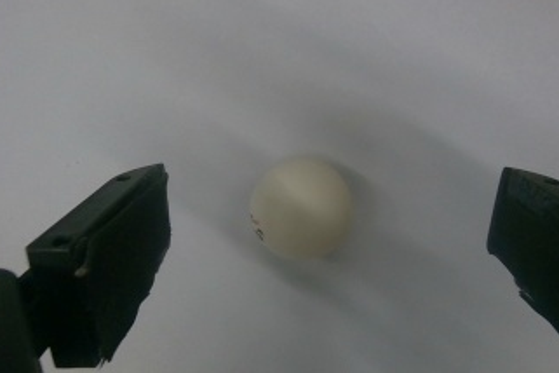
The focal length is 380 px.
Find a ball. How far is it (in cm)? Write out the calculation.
Pixel: (302, 197)
Edges: (251, 208), (350, 208)
Size in pixels = 350 - 251 = 99 px
Actual size ≈ 3.7 cm
Depth = focal length · actual size / size in pixels = 380 · 3.7 / 99 = 14.2 cm
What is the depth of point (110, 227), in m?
0.067
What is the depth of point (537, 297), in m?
0.078
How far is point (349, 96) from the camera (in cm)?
18.6
